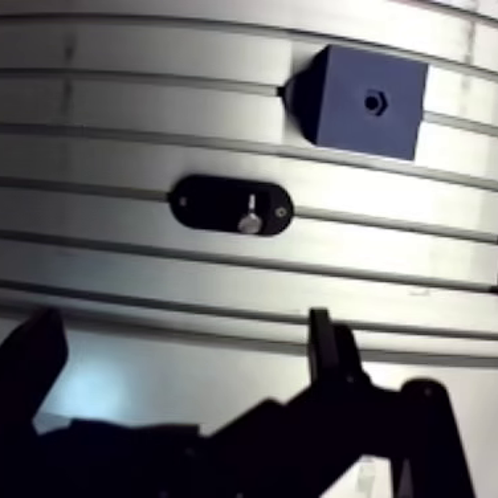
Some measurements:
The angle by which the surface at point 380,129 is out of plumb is 89 degrees.
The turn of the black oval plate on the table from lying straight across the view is 7 degrees.
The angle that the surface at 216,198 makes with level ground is 17 degrees.
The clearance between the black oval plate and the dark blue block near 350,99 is 5.1 cm.
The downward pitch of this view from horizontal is 74 degrees.
